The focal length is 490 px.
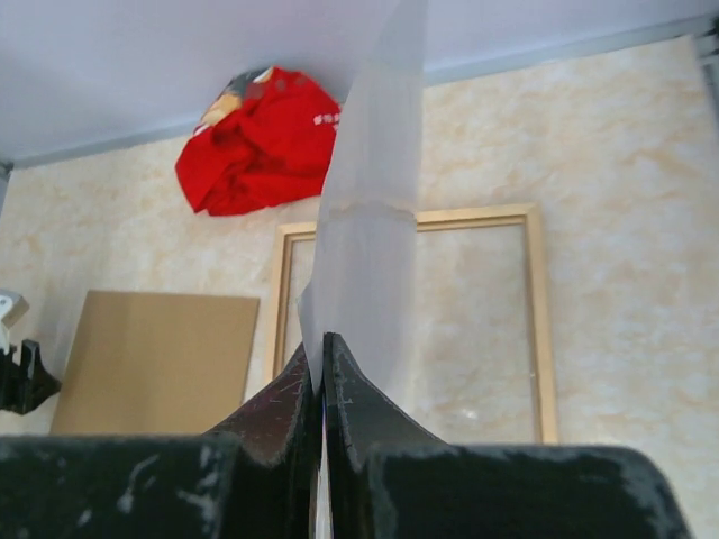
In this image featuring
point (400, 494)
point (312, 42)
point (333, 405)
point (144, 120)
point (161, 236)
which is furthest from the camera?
point (144, 120)

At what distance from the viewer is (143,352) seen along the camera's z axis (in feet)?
2.225

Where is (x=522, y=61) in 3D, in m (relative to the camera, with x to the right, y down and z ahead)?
(0.216, -0.277, 0.654)

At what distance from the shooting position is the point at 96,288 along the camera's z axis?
29.10 inches

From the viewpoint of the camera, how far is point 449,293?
1.922 feet

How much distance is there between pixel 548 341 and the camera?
0.520m

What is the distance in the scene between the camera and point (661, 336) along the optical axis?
514 millimetres

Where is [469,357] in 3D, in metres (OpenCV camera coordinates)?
(0.124, 0.100, 0.558)

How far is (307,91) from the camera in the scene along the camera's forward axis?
640mm

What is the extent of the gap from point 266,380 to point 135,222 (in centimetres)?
35.3

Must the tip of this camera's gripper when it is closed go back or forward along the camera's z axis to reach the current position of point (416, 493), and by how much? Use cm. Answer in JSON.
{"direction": "back", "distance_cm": 11.7}

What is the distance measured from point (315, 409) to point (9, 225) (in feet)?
3.202

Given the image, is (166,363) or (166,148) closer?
(166,363)

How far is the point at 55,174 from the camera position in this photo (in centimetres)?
84.4

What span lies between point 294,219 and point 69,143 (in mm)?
493

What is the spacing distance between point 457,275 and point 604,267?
16.0cm

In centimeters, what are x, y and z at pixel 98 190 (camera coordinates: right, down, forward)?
(-44.5, -13.5, 80.3)

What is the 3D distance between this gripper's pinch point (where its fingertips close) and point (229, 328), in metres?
0.534

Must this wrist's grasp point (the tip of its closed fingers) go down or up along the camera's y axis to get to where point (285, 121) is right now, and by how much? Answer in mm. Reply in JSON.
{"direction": "up", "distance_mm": 214}

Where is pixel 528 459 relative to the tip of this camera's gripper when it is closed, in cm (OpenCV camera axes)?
(2.3, -0.9, -11.5)

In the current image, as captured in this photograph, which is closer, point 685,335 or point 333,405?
point 333,405

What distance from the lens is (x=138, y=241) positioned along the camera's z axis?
74.3 centimetres

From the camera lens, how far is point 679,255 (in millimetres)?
533

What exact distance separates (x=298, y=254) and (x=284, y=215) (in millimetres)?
66

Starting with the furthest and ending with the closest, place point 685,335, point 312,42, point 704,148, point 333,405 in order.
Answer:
point 312,42 → point 704,148 → point 685,335 → point 333,405

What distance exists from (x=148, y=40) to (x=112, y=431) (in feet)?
1.767
